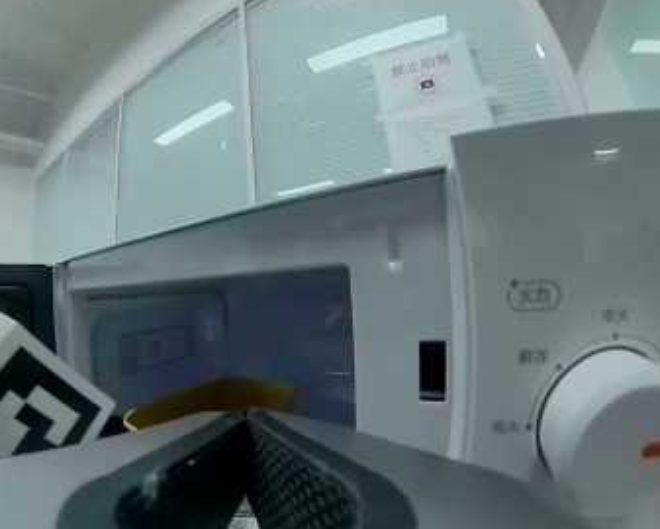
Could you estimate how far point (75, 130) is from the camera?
6.164ft

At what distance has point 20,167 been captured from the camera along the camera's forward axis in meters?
2.277

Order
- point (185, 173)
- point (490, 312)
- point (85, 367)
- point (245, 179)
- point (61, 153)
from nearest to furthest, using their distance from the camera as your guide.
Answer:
1. point (490, 312)
2. point (85, 367)
3. point (245, 179)
4. point (185, 173)
5. point (61, 153)

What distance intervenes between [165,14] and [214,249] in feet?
7.587

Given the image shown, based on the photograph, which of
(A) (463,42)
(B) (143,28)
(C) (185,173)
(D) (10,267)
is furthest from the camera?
(B) (143,28)

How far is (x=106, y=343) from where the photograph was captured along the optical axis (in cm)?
27.6

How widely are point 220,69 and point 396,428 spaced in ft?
5.156

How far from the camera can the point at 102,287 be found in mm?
194

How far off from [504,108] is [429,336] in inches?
37.43

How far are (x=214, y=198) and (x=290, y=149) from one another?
1.328 ft

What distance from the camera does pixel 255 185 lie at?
1.102 meters

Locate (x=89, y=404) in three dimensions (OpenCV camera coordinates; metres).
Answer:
(-0.102, 0.064, 0.094)

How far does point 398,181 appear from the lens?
0.115m

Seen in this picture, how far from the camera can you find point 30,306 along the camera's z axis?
0.187 metres

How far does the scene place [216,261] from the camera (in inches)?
5.74

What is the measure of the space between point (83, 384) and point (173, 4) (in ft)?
7.776

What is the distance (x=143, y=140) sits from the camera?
1426mm

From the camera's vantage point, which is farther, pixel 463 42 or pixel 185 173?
pixel 185 173

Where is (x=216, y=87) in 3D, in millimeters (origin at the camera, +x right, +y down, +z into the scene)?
(-497, -853, 1207)

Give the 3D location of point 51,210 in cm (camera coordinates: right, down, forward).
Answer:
(-267.7, -55.6, 205.6)

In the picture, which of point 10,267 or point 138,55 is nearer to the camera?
point 10,267

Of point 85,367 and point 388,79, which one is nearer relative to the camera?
point 85,367

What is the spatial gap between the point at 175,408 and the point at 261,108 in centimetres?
115.8
